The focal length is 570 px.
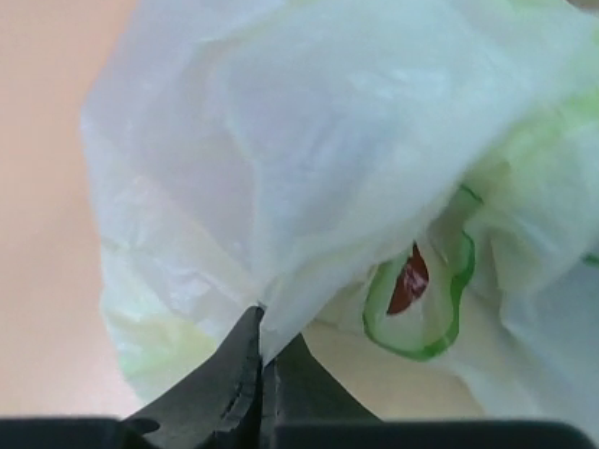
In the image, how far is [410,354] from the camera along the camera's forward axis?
22.1 cm

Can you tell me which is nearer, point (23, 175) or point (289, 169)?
point (289, 169)

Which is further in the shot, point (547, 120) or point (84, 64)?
point (84, 64)

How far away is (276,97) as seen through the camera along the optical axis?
204 mm

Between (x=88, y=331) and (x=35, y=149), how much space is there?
0.089 metres

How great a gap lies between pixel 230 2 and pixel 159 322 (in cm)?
12.8

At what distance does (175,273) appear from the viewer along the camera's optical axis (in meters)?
0.216

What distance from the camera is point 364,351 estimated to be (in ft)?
0.799

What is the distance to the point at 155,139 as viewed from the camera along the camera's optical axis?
0.226 metres

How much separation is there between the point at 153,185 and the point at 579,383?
0.575 ft

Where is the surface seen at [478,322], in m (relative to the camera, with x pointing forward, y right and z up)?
(0.214, 0.067, -0.037)

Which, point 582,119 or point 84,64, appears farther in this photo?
point 84,64

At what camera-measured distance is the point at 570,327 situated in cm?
20.7

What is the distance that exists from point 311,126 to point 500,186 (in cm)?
6.8

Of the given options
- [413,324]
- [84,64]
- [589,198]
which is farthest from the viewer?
[84,64]

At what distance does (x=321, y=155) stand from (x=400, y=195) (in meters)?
0.030

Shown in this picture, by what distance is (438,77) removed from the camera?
195 mm

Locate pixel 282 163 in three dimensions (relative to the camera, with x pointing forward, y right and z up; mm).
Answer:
(197, -6, 21)

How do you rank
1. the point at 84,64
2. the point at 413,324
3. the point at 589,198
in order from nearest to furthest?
the point at 589,198 < the point at 413,324 < the point at 84,64

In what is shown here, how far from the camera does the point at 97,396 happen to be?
0.270 meters

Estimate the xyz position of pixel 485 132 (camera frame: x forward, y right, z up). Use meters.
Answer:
(0.189, 0.061, 0.030)

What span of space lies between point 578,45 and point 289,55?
9.8cm

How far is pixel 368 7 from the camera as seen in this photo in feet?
0.672
